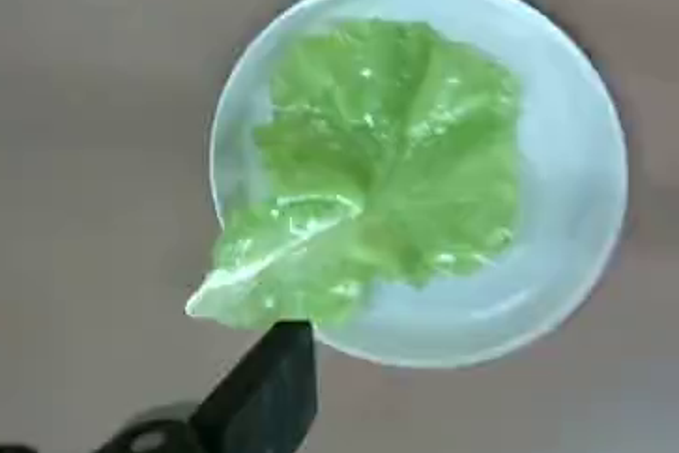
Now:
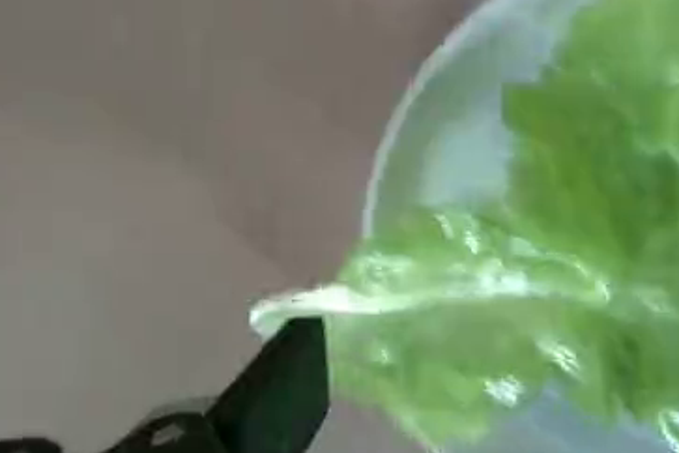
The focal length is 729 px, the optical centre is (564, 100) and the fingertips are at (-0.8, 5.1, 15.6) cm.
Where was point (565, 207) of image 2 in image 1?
[301, 173]
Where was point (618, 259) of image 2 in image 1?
[354, 185]
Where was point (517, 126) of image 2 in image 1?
[262, 145]
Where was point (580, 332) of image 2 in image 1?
[370, 237]
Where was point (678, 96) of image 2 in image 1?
[337, 91]
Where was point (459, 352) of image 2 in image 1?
[308, 279]
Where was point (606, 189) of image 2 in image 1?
[329, 154]
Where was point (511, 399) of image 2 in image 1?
[353, 293]
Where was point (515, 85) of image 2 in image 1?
[256, 126]
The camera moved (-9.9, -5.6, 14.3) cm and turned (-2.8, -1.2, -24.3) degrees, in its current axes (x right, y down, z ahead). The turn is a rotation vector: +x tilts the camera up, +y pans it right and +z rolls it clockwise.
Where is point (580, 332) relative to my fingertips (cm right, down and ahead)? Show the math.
Same point in image 1: (370, 237)
Lens distortion: small
Corrected for the turn = (370, 237) rotated by (2.8, 1.2, 24.3) degrees = (355, 113)
Parallax in x = 355 − 580 = -225 px
Pixels from centre = 355 − 564 = -209 px
Depth = (focal length × move right − pixels from centre × move ahead) ÷ parallax = (729 × (-9.9) − (-209) × 14.3) ÷ (-225) = (-7217.1 − (-2988.7)) ÷ (-225) = -4228.4 ÷ (-225) = 18.8 cm
Right of the camera = (x − centre x) × depth ÷ focal length = (580 − 564) × 18.8 ÷ 729 = 0.4 cm
Down from the camera = (y − centre y) × depth ÷ focal length = (332 − 100) × 18.8 ÷ 729 = 6.0 cm
From the fingertips = (right, down, depth) − fingertips = (0.4, 6.0, 18.8) − (-0.8, 5.1, 15.6) = (1.2, 0.9, 3.2) cm
Between the fingers? no
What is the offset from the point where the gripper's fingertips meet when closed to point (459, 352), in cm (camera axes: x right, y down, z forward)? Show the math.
Same point in image 1: (308, 279)
Lens distortion: small
Corrected for the turn = (308, 279) rotated by (2.8, 1.2, 24.3) degrees = (284, 126)
Parallax in y = 126 − 352 = -226 px
Pixels from centre = 126 − 100 = 26 px
Depth = (focal length × move down − pixels from centre × move ahead) ÷ parallax = (729 × (-5.6) − 26 × 14.3) ÷ (-226) = (-4082.4 − 371.8) ÷ (-226) = -4454.2 ÷ (-226) = 19.7 cm
Right of the camera = (x − centre x) × depth ÷ focal length = (459 − 564) × 19.7 ÷ 729 = -2.8 cm
Down from the camera = (y − centre y) × depth ÷ focal length = (352 − 100) × 19.7 ÷ 729 = 6.8 cm
From the fingertips = (right, down, depth) − fingertips = (-2.8, 6.8, 19.7) − (-0.8, 5.1, 15.6) = (-2.0, 1.7, 4.1) cm
Between the fingers? no
